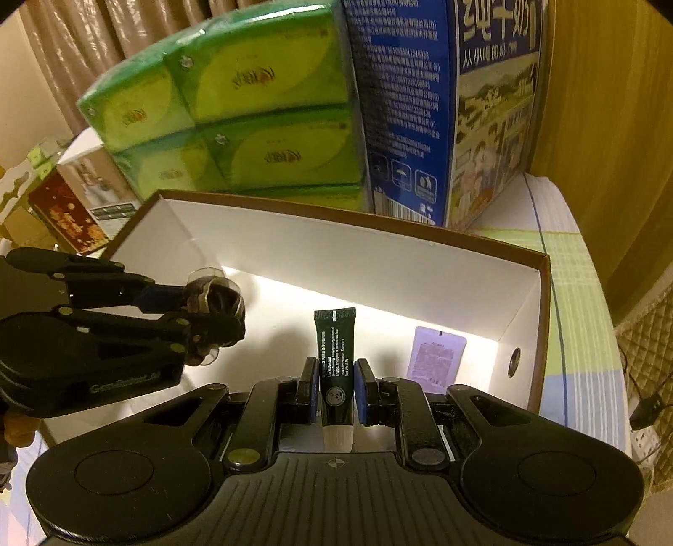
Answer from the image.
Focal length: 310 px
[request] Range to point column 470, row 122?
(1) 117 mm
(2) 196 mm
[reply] 2
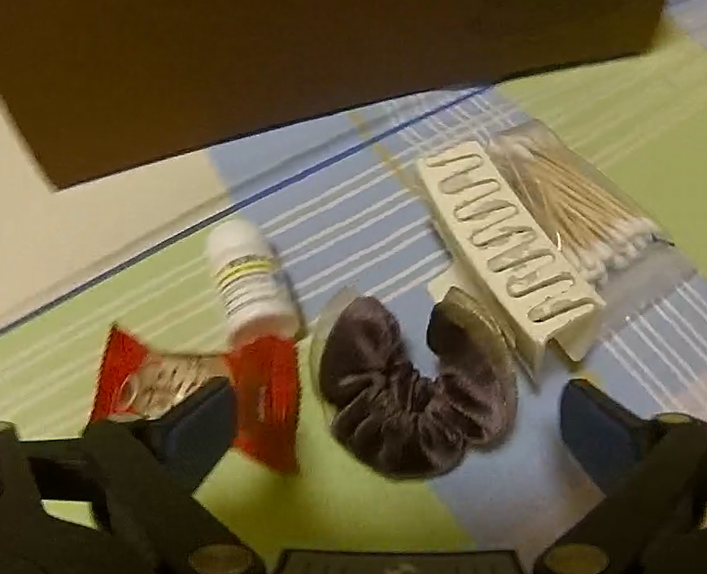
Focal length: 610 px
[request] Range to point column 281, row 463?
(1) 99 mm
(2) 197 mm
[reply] 2
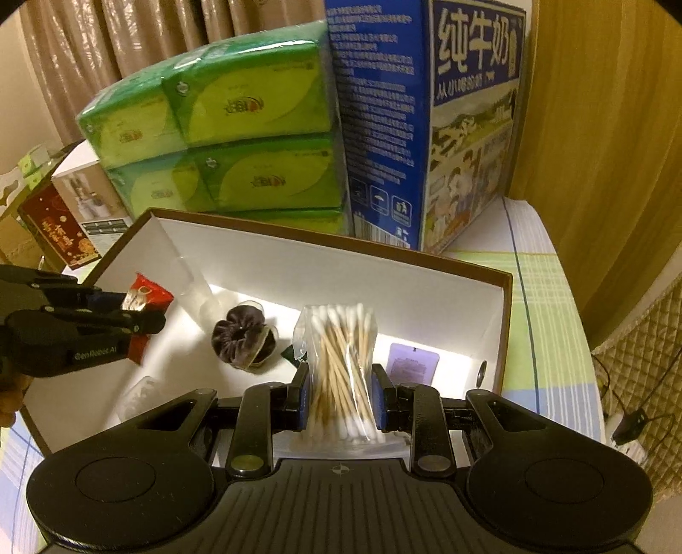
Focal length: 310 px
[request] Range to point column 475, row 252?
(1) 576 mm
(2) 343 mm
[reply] 2
